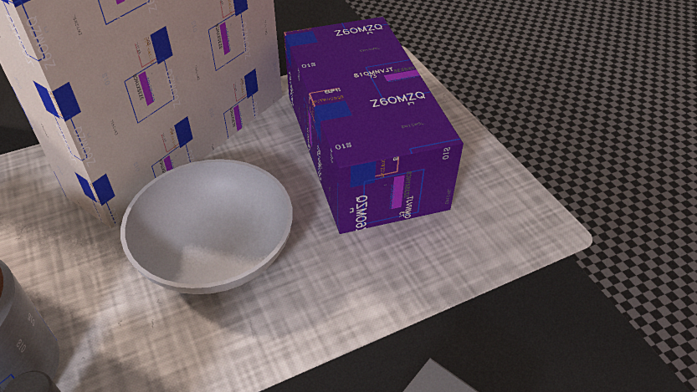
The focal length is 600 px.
- Quick one: depth of the box at x=370, y=124?
- About 0.425 metres.
- Depth check: is the surface at x=294, y=156 in front of the surface at x=86, y=176 from the camera's point of view? True or false?
- False
- Is the bowl at x=207, y=226 or is the surface at x=456, y=345 the farther one from the camera?
- The bowl at x=207, y=226 sits farther back.
